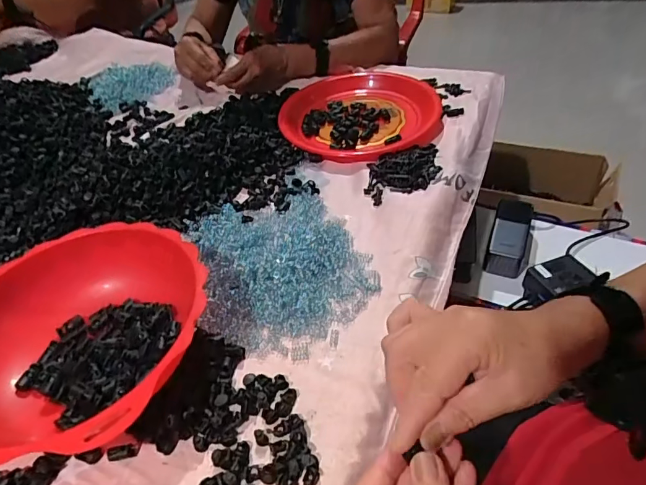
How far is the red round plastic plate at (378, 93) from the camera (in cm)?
75.7
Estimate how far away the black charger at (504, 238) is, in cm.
72.1
